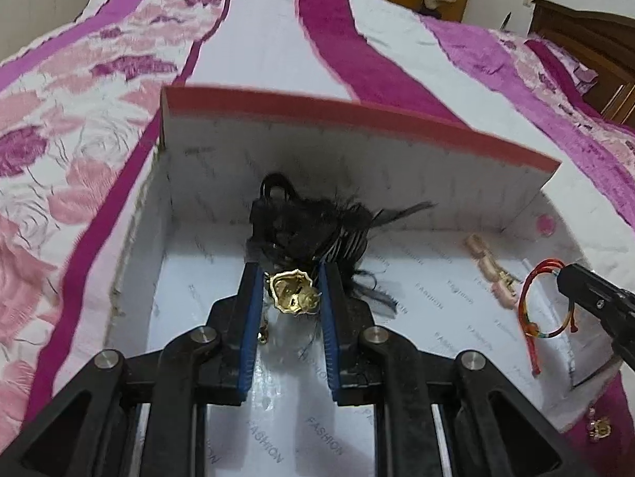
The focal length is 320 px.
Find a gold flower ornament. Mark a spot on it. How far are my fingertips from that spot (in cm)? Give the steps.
Where the fingertips would meet: pixel (287, 278), depth ≈ 13.1 cm
Gold flower ornament: pixel (292, 297), depth ≈ 12.6 cm
Forward = object depth - fingertip depth = 12.6 - 13.1 = -0.5 cm
Right of the fingertips ≈ 0.2 cm
Down from the fingertips ≈ 0.7 cm
Distance = √(forward² + right² + down²) = √((-0.5)² + 0.2² + 0.7²) = 0.9 cm
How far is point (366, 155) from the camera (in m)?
0.167
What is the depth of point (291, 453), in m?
0.099
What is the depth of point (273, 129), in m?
0.151
